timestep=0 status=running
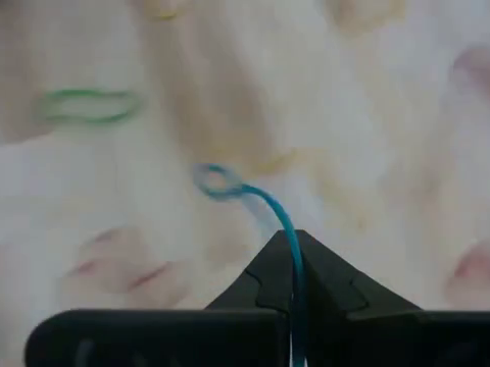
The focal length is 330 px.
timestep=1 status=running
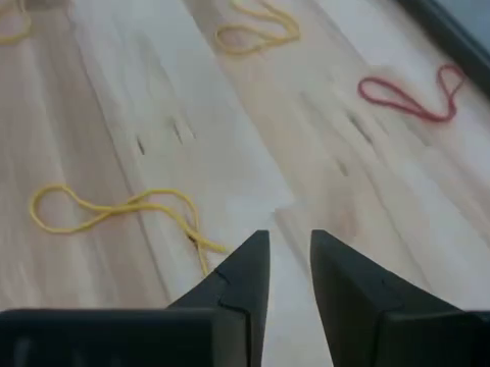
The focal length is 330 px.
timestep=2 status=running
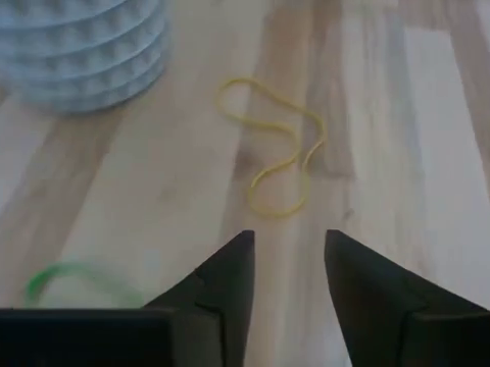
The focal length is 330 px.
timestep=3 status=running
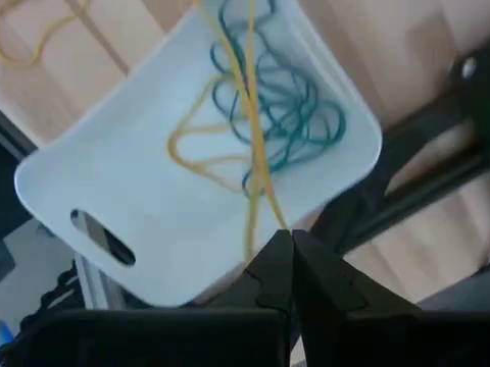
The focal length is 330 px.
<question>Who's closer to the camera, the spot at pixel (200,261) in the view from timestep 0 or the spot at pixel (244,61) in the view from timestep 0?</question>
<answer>spot at pixel (200,261) in the view from timestep 0</answer>
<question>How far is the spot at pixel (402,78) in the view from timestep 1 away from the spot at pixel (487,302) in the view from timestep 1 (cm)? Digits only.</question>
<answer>19.9</answer>
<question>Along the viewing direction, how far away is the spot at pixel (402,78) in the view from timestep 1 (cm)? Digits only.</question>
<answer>29.9</answer>
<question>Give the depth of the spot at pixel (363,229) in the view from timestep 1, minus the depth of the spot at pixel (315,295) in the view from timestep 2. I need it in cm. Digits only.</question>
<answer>3.7</answer>
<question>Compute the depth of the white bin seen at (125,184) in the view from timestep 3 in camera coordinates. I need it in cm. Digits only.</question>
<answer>29.1</answer>
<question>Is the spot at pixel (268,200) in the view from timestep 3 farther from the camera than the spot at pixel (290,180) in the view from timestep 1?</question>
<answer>yes</answer>
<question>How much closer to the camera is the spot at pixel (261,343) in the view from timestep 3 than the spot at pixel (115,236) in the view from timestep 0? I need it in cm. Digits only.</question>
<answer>21.8</answer>
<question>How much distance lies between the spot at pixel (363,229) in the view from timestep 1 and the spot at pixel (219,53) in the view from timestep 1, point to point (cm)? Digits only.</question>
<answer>18.5</answer>
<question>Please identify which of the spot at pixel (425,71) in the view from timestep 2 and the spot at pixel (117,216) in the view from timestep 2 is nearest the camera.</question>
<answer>spot at pixel (117,216) in the view from timestep 2</answer>
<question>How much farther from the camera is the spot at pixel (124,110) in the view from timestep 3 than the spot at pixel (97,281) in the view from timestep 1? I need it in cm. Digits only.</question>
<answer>8.2</answer>
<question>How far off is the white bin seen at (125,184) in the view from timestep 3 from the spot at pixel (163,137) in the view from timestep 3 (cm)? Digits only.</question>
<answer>5.5</answer>
